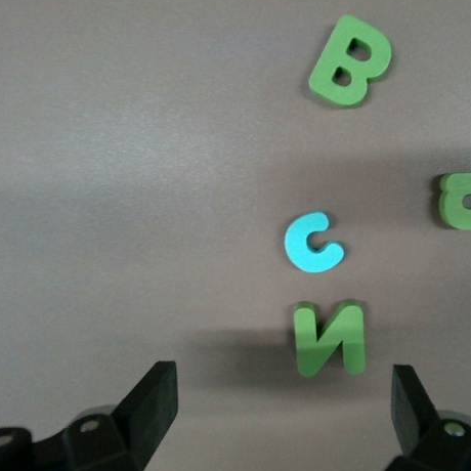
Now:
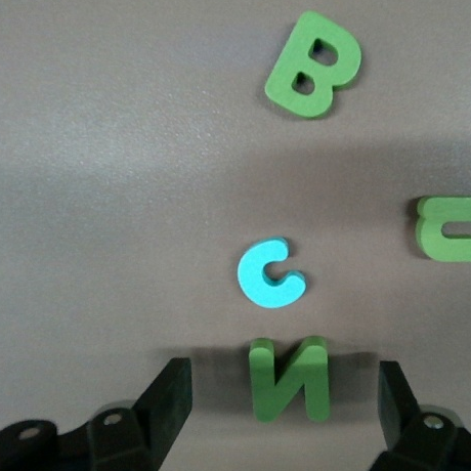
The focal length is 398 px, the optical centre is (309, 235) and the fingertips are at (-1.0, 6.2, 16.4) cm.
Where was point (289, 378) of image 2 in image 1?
[329, 335]
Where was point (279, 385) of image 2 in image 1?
[320, 341]
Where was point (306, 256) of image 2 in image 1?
[344, 227]
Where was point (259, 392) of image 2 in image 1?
[302, 349]
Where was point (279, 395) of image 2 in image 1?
[320, 351]
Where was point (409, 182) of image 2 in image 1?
[432, 161]
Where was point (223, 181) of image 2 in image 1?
[271, 163]
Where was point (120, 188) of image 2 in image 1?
[180, 171]
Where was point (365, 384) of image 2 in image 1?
[395, 343]
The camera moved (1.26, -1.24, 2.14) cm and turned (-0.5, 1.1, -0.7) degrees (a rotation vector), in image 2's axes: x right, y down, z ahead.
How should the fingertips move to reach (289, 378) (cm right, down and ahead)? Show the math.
Same point in image 1: (329, 335)
Lens distortion: small
Without the rotation = (329, 335) rotated by (0.5, -1.1, 0.7) degrees = (320, 331)
Disparity in y = 331 - 378 = -47 px
Pixels from centre = 331 - 235 = 96 px
Depth = (focal length * move down - pixels from centre * move ahead) / disparity = (398 * (-1.24) - 96 * 2.14) / (-47) = (-493.52 - 205.44) / (-47) = -698.96 / (-47) = 14.9 cm
Right of the camera = (x - centre x) * depth / focal length = (289 - 309) * 14.9 / 398 = -0.7 cm
Down from the camera = (y - centre y) * depth / focal length = (378 - 235) * 14.9 / 398 = 5.4 cm
From the fingertips = (right, down, depth) - fingertips = (-0.7, 5.4, 14.9) - (-1.0, 6.2, 16.4) = (0.3, -0.8, -1.5) cm
Between the fingers? yes
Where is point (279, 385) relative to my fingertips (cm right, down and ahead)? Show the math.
Same point in image 1: (320, 341)
Lens distortion: small
Without the rotation = (320, 341) rotated by (0.5, -1.1, 0.7) degrees = (311, 337)
Disparity in y = 337 - 385 = -48 px
Pixels from centre = 337 - 235 = 102 px
Depth = (focal length * move down - pixels from centre * move ahead) / disparity = (398 * (-1.24) - 102 * 2.14) / (-48) = (-493.52 - 218.28) / (-48) = -711.8 / (-48) = 14.8 cm
Right of the camera = (x - centre x) * depth / focal length = (279 - 309) * 14.8 / 398 = -1.1 cm
Down from the camera = (y - centre y) * depth / focal length = (385 - 235) * 14.8 / 398 = 5.6 cm
From the fingertips = (right, down, depth) - fingertips = (-1.1, 5.6, 14.8) - (-1.0, 6.2, 16.4) = (-0.1, -0.6, -1.6) cm
Between the fingers? yes
